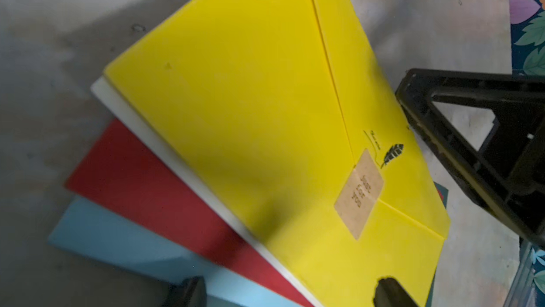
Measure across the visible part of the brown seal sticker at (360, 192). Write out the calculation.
True span ≈ 3.8 cm
Opposite edges: (345, 224), (375, 162)
Span in pixels = √((375 - 345)² + (224 - 162)²) = 69 px
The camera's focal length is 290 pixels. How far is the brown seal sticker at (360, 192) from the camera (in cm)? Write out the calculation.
Distance = focal length × true span / span in pixels = 290 × 3.8 / 69 = 16.0 cm
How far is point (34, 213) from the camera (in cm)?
7.6
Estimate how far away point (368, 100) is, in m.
0.162
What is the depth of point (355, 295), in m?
0.156
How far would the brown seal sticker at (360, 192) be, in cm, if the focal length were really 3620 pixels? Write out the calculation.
Distance = focal length × true span / span in pixels = 3620 × 3.8 / 69 = 199.4 cm
